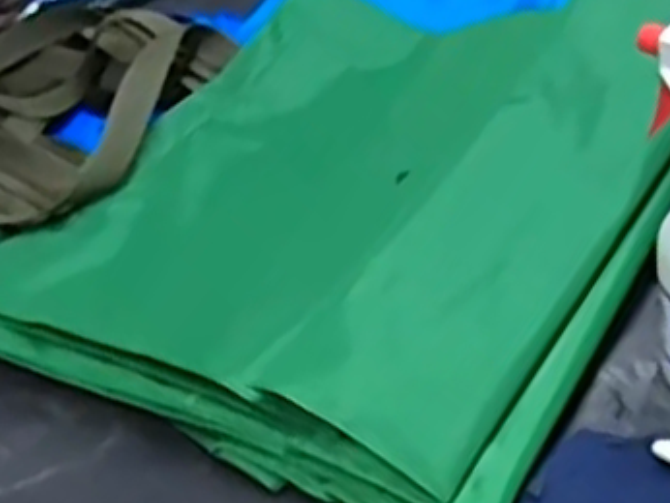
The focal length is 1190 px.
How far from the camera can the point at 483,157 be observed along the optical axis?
0.663 metres

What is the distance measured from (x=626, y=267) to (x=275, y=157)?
291 millimetres

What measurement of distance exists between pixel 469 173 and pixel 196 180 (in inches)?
8.61

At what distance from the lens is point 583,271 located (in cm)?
61.6

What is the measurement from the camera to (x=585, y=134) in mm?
665

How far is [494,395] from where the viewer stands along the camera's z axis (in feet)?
1.880

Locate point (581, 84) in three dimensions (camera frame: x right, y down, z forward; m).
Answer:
(0.145, -0.099, 0.691)

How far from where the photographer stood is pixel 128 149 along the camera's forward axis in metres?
0.792

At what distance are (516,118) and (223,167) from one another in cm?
21.3

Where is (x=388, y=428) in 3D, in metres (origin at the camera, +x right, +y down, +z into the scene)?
(0.025, 0.082, 0.554)

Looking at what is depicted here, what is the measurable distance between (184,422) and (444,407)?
0.141 m

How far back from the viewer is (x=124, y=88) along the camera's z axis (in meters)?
0.834

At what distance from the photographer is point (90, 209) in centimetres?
78.4

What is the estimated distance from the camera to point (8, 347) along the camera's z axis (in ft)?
2.251

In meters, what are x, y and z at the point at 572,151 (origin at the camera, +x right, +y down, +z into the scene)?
(0.133, -0.056, 0.661)

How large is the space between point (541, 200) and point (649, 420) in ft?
0.425

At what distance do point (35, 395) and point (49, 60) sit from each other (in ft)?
1.067

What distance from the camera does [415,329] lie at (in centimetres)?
58.5
